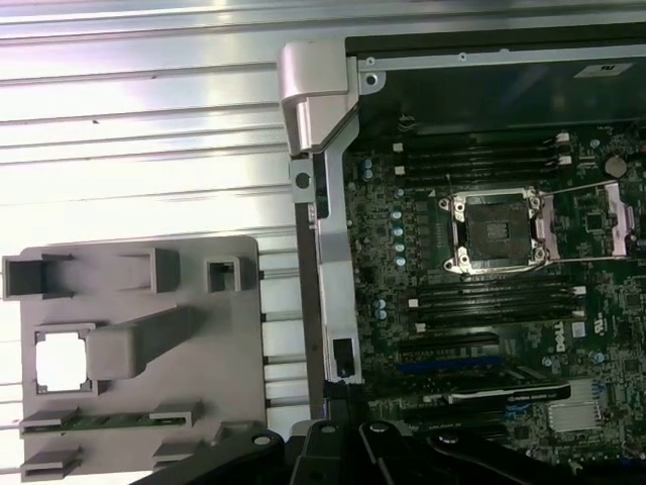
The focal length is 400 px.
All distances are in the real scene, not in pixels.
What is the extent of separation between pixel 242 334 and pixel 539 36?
312mm

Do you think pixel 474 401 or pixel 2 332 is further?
pixel 2 332

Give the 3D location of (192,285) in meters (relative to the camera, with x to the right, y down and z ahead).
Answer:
(-0.120, 0.035, 0.367)

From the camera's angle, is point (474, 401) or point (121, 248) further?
point (121, 248)

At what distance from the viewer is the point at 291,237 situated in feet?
1.235

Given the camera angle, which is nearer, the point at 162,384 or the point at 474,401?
the point at 474,401

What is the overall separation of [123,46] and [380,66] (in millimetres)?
293

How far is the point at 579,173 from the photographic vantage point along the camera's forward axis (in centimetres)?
36.6

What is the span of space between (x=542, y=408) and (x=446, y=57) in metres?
0.314

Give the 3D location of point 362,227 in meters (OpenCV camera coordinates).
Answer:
(0.036, -0.018, 0.360)

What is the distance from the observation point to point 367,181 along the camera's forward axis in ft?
1.187

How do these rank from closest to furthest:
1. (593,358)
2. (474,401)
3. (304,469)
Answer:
1. (304,469)
2. (474,401)
3. (593,358)

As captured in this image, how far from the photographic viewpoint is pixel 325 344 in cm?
20.8

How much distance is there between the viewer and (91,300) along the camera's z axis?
0.363 meters

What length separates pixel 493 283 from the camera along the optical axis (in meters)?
0.359

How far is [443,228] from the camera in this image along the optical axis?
36.1 centimetres

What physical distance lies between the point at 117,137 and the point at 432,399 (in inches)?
14.24

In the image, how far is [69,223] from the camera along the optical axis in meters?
0.372

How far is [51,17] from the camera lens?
378 mm

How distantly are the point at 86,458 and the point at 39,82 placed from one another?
0.353 meters

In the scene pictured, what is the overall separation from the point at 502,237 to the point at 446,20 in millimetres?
217

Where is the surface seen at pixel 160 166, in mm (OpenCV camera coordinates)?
(-153, -77, 376)

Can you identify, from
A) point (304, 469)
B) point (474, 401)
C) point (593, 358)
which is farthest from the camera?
point (593, 358)
